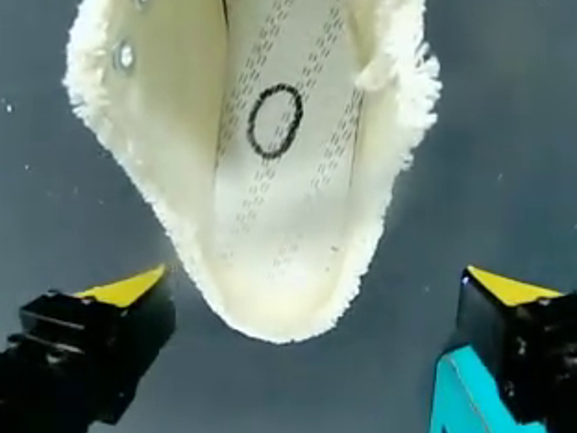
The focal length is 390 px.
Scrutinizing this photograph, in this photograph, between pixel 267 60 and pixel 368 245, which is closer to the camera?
pixel 368 245

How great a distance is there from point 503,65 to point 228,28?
0.458 ft

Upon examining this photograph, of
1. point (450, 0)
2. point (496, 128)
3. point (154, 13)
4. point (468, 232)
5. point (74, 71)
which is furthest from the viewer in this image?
point (468, 232)

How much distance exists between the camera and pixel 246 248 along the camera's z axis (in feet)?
0.608

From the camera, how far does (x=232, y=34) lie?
0.154 m

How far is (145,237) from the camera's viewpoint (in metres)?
0.199

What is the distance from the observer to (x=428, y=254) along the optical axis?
20.4 cm

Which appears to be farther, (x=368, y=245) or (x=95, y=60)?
(x=368, y=245)

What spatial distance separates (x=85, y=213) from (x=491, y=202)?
8.75 inches

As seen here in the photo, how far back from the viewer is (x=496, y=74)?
169 millimetres

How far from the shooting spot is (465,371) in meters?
0.210

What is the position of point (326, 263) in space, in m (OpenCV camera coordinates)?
(0.018, 0.023, 0.185)

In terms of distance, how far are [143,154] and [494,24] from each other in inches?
6.88

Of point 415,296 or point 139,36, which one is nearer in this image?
point 139,36

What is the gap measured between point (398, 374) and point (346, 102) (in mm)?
179

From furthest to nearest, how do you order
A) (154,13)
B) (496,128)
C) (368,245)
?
(496,128), (368,245), (154,13)

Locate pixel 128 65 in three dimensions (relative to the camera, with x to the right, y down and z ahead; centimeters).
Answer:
(-4.2, -3.7, 8.9)

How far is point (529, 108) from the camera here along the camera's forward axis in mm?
176

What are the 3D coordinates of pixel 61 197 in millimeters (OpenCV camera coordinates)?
(-127, -5, 191)

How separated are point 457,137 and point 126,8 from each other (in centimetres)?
16.3

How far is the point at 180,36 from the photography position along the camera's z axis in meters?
0.117

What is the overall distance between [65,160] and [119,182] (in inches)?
1.36

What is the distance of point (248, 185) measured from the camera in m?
0.176
